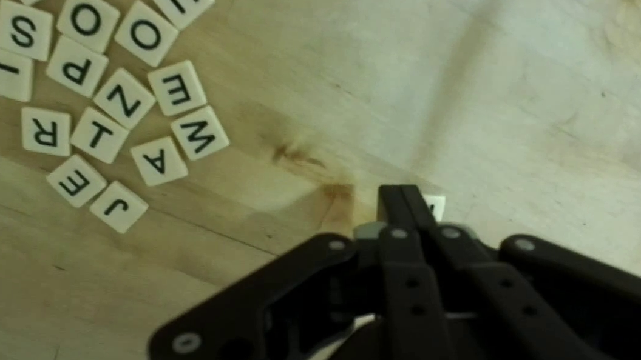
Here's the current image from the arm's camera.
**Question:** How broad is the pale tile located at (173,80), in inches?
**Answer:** 0.7 in

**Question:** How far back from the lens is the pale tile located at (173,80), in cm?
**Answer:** 18.0 cm

